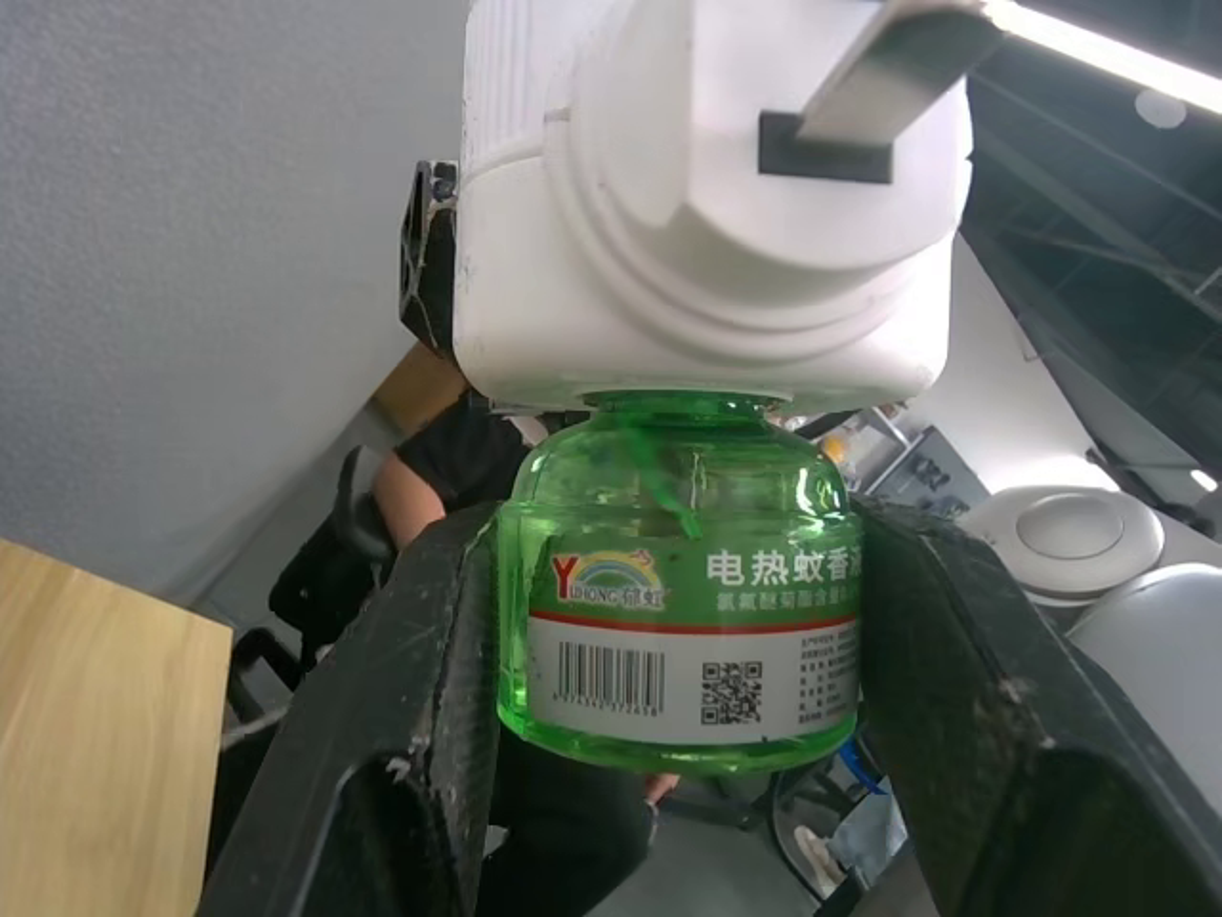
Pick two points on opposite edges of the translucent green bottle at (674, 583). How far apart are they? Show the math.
True size ≈ 4.2 cm
Edges: (497, 583), (860, 583)
Size in pixels = 860 - 497 = 363 px
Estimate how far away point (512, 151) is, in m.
0.079
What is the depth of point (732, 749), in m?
0.076
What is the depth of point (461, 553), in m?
0.082
